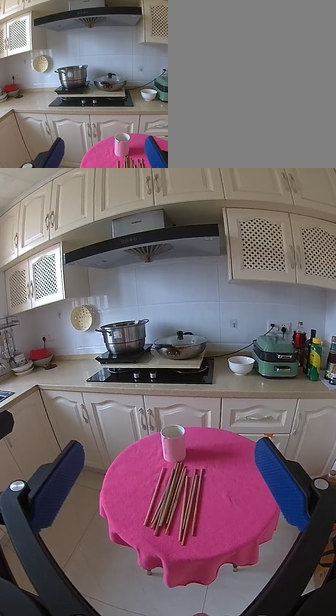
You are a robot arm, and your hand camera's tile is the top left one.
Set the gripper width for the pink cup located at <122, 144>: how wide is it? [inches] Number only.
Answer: 3.0
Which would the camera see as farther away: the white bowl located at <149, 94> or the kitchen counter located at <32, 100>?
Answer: kitchen counter
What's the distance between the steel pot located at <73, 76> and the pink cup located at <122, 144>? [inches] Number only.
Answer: 31.2
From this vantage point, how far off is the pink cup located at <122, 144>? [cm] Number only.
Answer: 67.0
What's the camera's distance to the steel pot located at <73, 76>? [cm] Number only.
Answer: 120.1
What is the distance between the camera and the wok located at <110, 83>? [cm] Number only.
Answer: 114.8
